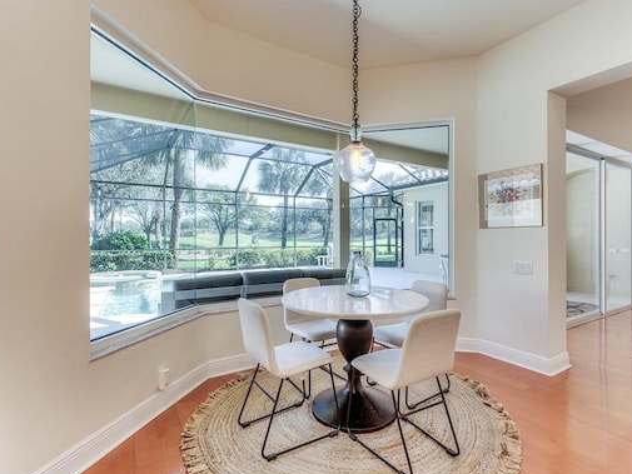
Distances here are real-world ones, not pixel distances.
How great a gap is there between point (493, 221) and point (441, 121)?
1245mm

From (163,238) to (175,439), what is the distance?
1.54m

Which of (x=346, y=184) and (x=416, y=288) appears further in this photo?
(x=346, y=184)

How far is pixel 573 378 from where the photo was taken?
9.32 feet

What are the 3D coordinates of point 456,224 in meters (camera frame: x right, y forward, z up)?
(1.54, 3.55, 0.14)

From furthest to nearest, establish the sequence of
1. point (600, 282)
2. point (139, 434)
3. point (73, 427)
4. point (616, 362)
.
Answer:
point (600, 282) → point (616, 362) → point (139, 434) → point (73, 427)

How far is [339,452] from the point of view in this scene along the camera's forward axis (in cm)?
194

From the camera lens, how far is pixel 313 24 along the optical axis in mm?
3009

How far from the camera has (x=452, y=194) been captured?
358cm

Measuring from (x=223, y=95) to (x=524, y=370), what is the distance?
382cm

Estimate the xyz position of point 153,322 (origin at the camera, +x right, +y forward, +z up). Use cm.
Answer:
(-121, 251, -63)

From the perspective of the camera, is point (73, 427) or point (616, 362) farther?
point (616, 362)

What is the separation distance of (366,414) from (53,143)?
2456mm

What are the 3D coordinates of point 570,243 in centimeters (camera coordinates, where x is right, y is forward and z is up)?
(440, 551, -11)

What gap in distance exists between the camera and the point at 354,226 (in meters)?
4.08

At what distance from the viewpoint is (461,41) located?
10.6ft

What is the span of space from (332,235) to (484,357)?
2.11 m

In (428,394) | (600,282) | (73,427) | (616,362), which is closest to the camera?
(73,427)

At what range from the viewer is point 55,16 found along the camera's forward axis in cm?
176

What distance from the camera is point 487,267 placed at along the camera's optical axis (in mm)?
3403

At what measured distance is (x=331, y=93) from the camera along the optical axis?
3692 millimetres

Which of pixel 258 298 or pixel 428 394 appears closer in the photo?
pixel 428 394

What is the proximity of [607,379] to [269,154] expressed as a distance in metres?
3.86
